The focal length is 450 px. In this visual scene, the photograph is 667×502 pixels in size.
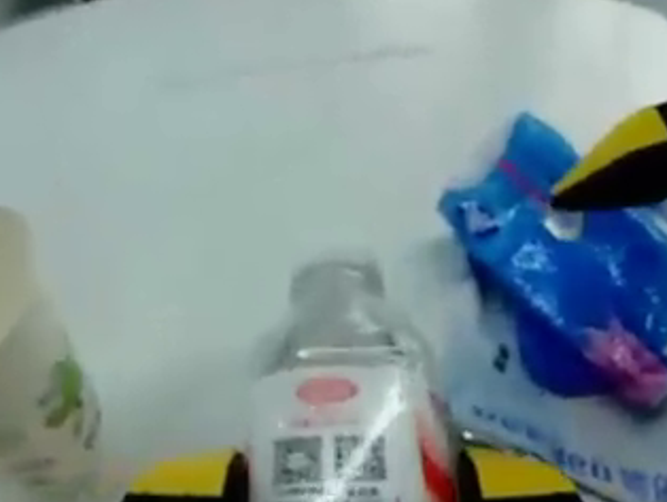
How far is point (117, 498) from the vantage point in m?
0.12

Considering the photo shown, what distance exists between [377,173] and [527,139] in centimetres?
9.6

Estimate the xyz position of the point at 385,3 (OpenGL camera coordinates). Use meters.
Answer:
(0.077, 0.380, -0.615)

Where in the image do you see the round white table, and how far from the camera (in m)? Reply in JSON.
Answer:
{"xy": [226, 103], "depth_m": 0.330}

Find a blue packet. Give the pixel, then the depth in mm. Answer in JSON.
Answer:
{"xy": [587, 245], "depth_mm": 170}

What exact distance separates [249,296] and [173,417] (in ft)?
0.21

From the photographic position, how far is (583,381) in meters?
0.15

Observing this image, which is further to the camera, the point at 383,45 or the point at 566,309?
the point at 383,45

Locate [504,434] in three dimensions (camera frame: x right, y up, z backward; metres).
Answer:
(0.053, -0.057, -0.126)

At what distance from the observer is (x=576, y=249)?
0.17 metres

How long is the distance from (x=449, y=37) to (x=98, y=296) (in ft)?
1.58

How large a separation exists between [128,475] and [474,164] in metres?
0.25

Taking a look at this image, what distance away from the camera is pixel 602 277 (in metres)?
0.16

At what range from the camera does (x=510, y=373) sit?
15.7cm

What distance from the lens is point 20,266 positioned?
3.74 inches

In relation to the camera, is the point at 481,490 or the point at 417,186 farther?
the point at 417,186

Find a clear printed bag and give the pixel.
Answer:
(617, 437)

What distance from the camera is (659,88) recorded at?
0.47 meters

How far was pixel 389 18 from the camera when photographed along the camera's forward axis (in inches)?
21.31

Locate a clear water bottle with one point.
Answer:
[332, 466]

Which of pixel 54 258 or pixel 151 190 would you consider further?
pixel 151 190
